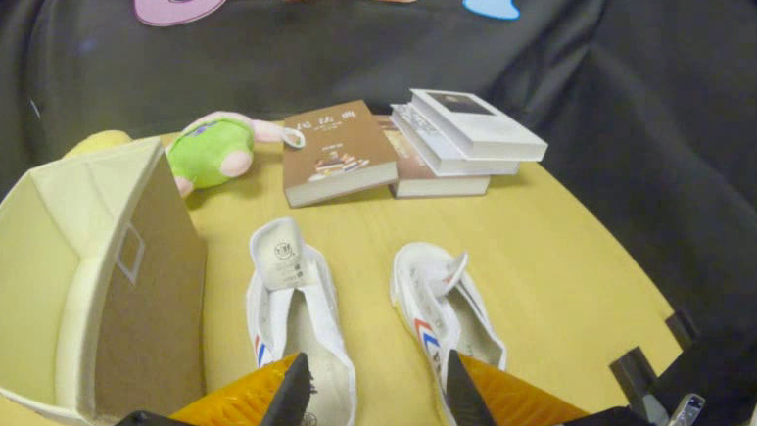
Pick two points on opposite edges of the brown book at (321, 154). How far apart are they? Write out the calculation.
Real span ≈ 16.7 cm
Endpoints: (283, 164), (385, 138)
Span in the image = √((385 − 283)² + (164 − 138)²) = 105 px
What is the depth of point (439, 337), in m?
0.255
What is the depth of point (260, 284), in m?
0.257
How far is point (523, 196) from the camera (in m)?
0.552
